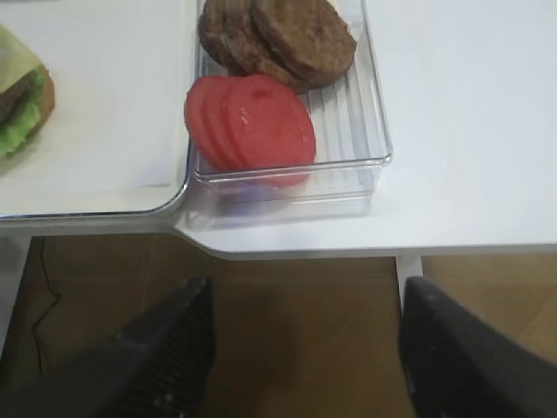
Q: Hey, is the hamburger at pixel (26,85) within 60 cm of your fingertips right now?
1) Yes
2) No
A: 1
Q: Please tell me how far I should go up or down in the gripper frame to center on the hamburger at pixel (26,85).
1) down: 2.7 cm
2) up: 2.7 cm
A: 2
